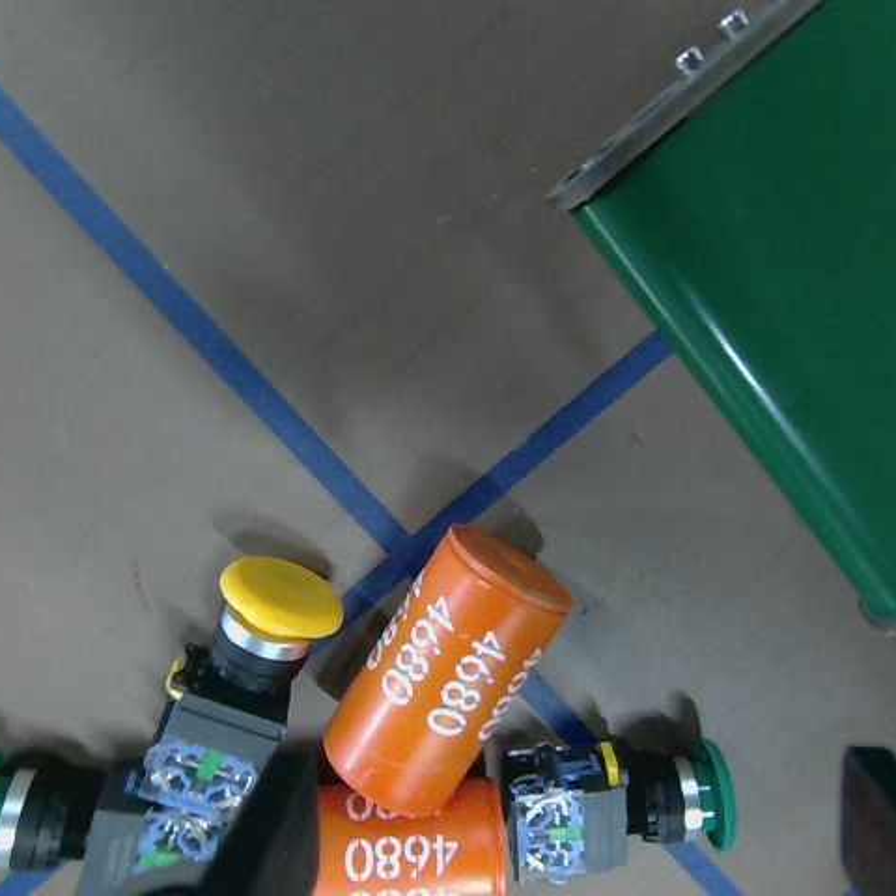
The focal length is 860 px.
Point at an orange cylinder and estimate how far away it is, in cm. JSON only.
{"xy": [476, 620], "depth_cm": 23.8}
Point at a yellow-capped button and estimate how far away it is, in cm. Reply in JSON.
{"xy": [280, 598], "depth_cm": 25.9}
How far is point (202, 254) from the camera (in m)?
0.257
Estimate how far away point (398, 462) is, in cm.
28.1
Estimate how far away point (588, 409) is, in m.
0.286
